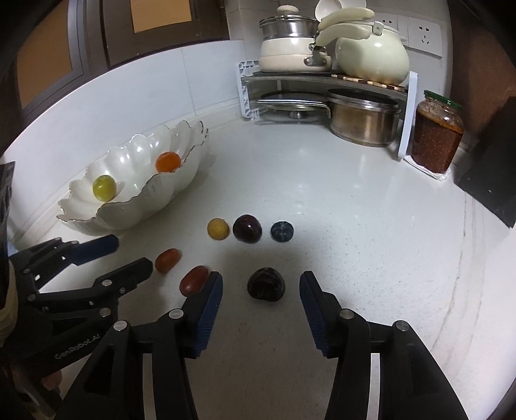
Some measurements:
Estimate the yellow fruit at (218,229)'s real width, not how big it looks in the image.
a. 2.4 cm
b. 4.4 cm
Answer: a
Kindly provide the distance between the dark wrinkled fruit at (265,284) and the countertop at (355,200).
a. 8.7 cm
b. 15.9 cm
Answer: b
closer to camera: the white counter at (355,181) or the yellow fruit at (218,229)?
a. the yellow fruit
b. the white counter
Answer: a
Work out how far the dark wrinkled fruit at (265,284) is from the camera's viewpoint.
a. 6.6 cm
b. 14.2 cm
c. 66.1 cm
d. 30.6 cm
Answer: b
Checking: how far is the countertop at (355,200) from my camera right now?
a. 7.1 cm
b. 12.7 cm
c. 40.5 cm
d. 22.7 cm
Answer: d
